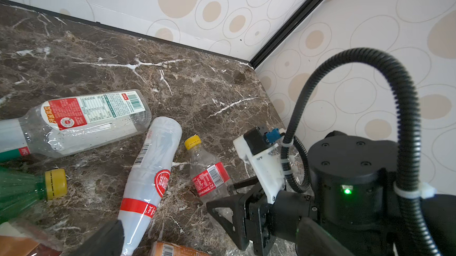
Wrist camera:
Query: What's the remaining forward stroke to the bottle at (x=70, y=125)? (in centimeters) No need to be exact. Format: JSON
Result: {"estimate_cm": 13}
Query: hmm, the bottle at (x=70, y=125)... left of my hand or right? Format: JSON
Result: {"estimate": "left"}
